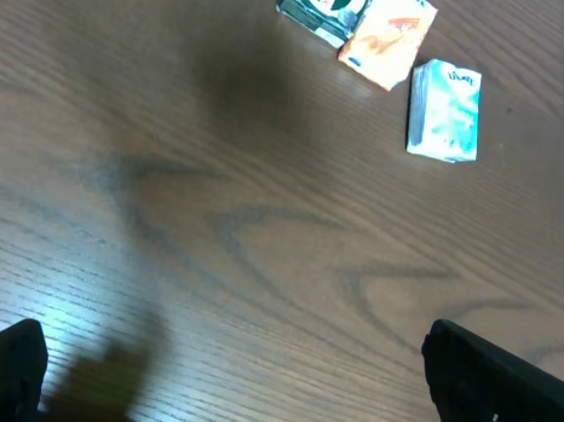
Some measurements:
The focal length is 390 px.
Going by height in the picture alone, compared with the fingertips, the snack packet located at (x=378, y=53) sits higher.
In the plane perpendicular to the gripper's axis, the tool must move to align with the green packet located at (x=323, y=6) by 0.07 m to the right and 0.08 m up.
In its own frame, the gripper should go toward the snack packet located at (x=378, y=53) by 0.11 m to the right and 0.04 m up.
